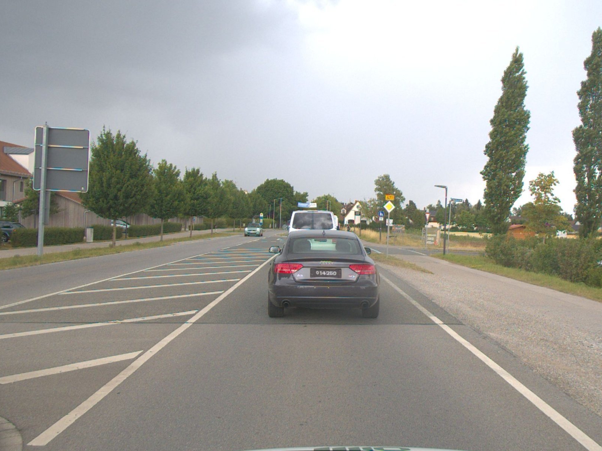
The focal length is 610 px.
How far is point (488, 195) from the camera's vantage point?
4857 cm

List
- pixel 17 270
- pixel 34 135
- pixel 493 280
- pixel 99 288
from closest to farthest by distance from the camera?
pixel 99 288
pixel 17 270
pixel 493 280
pixel 34 135

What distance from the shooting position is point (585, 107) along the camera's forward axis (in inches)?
1883

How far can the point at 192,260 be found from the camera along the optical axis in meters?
24.8

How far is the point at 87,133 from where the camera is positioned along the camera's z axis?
28917 millimetres

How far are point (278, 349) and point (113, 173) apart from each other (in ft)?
115

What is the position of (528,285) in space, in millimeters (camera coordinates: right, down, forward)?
(7048, 1771, 18538)

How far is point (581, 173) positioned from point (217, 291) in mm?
41623

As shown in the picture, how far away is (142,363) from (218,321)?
283 cm

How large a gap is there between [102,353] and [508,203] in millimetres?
44457

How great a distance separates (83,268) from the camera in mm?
19748

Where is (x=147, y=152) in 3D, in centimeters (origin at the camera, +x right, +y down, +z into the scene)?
(-1040, -477, 4180)

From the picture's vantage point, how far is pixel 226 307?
10.9 meters

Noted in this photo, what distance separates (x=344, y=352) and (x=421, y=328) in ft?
6.80

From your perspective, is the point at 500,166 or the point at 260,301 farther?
the point at 500,166

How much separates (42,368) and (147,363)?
105 cm

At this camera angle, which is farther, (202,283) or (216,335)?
(202,283)

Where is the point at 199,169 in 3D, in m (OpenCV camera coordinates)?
(-10.87, -5.69, 65.50)

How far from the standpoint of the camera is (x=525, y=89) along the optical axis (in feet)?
153

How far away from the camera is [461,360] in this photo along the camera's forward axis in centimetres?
677

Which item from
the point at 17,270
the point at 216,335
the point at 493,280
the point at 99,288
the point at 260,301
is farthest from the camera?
the point at 493,280

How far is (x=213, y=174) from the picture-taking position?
77367mm

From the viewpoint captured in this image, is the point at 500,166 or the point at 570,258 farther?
the point at 500,166
